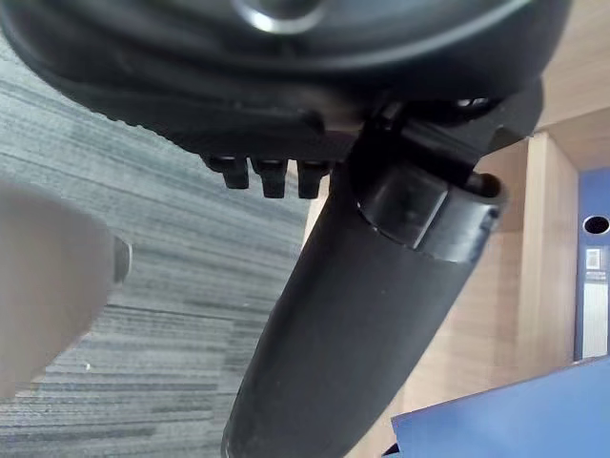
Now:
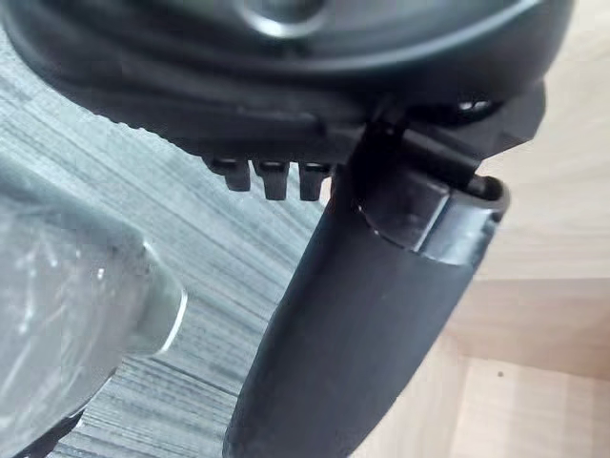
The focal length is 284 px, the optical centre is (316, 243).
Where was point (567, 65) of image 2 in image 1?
out of view
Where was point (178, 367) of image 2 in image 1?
[157, 309]
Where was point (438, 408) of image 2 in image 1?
hidden
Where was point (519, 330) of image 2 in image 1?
hidden
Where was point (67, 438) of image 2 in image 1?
[83, 378]
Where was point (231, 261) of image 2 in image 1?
[171, 213]
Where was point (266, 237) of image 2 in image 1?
[199, 181]
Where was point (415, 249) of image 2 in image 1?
moved
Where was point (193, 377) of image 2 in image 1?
[172, 313]
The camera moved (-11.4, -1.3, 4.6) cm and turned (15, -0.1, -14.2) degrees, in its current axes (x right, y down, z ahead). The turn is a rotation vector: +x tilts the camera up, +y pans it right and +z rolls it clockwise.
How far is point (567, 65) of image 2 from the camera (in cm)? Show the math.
Same point in image 1: out of view, so can't triangulate
Estimated depth ≈ 23.1 cm
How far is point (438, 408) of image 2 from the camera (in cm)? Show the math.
Same point in image 1: hidden, so can't triangulate
Estimated depth ≈ 62.6 cm
